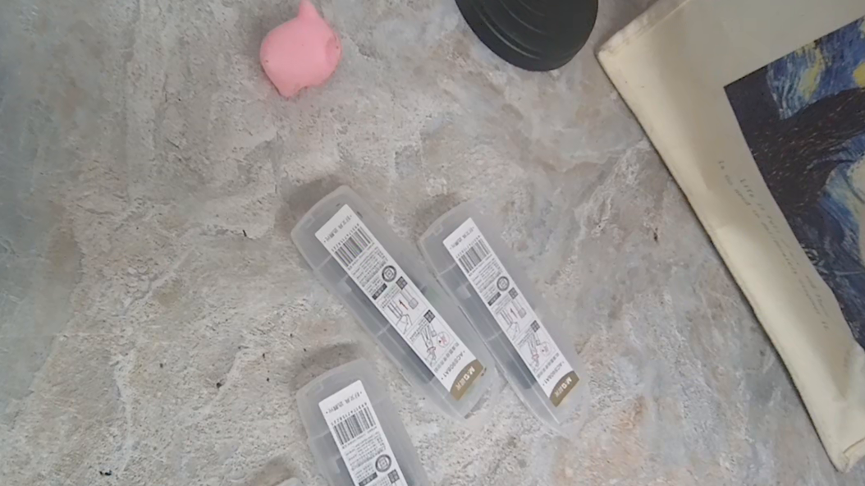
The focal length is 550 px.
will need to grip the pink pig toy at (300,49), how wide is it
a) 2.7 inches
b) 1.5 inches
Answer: b) 1.5 inches
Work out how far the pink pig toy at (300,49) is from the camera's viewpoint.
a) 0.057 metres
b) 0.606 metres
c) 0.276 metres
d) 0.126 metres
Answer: c) 0.276 metres
